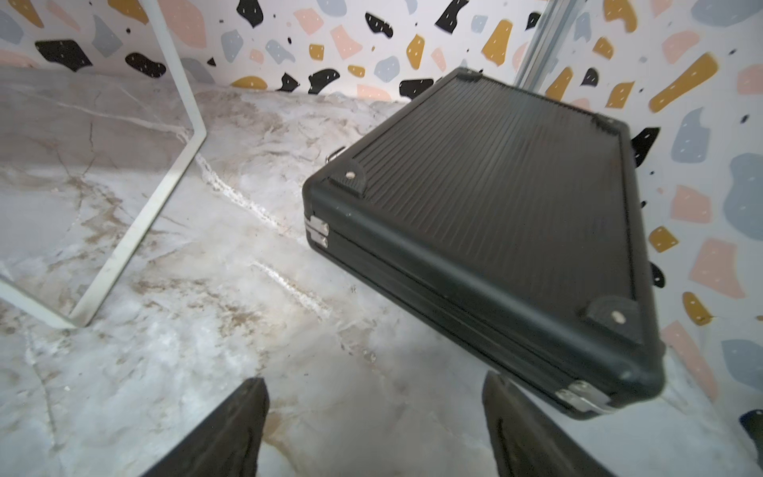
Prompt: What is the two-direction offset between the gripper axis and the shut black case near 495,206 in cm? No need to be exact. Use signs: + is right and up.
Response: (7, 3)

Prompt: what depth is the shut black case near 495,206 at
Give it in cm. No need to be exact.
Response: 17

